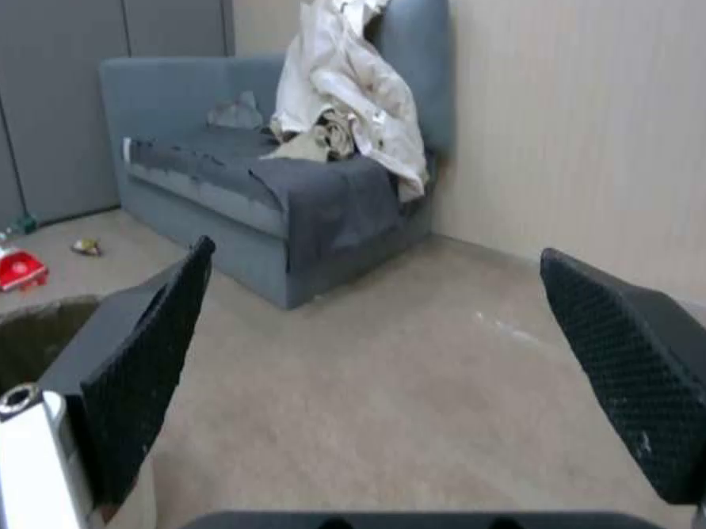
1. Report the depth value at point column 349, row 401. No need to be exact.
Close to 0.79 m.
2. How far from point column 349, row 401 is point column 643, row 75? No need to be exact.
Just about 1.02 m.
3. How much distance separates the camera from point column 627, row 199? No need to be exact.
About 1.12 m.
4. how far is point column 425, row 502 from point column 627, row 199 in real life
No need to be exact.
0.96 m
5. Compared with point column 643, row 75, is point column 425, row 502 farther from the camera? Reply YES or NO.
NO
6. What's the camera depth reading for point column 292, row 7? No need to be exact.
It's roughly 1.88 m from the lens.
7. Could you estimate how far point column 320, row 303 is from the camera? No need to be exact.
1.13 m.
